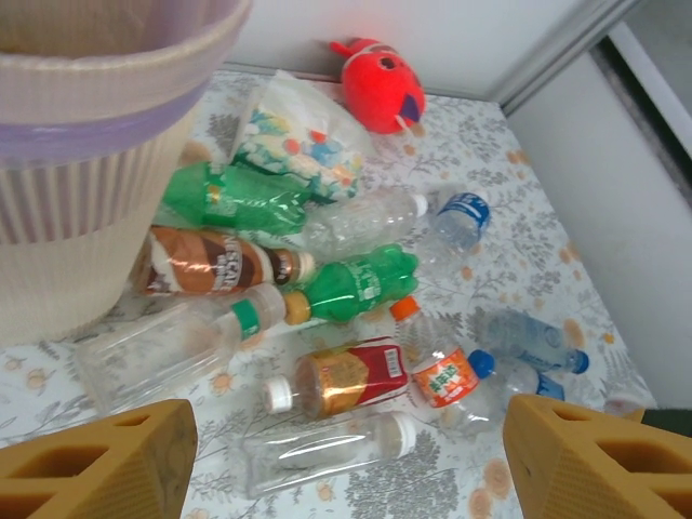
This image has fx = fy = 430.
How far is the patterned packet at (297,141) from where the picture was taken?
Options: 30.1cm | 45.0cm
45.0cm
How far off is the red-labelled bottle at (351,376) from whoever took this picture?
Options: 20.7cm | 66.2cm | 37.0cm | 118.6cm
37.0cm
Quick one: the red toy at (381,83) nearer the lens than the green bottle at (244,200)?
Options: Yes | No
No
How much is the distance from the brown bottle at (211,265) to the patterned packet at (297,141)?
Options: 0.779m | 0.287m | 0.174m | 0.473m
0.174m
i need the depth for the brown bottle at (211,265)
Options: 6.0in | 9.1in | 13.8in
13.8in
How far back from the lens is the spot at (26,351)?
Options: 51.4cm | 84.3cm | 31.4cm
31.4cm
